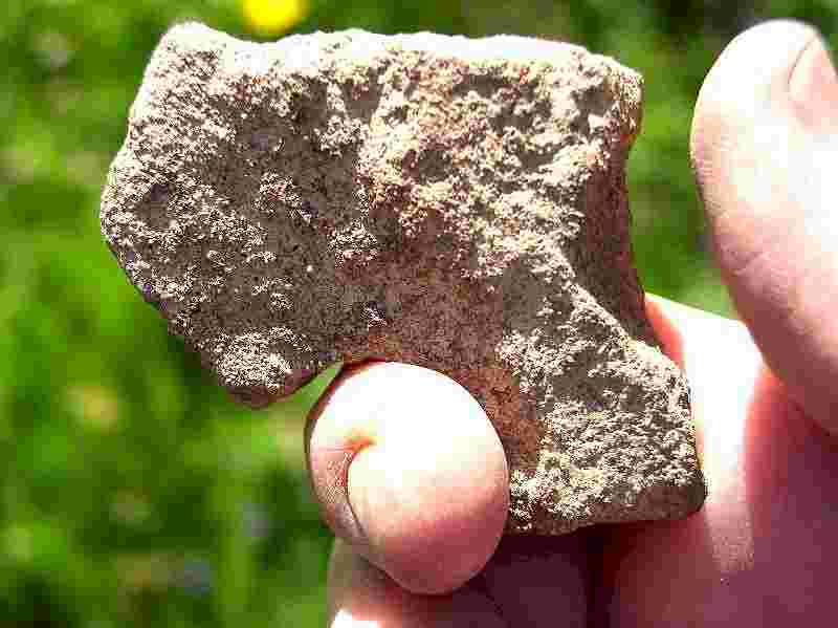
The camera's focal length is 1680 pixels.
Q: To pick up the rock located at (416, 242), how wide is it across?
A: 5.7 centimetres
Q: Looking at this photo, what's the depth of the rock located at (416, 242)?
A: 15.1 centimetres
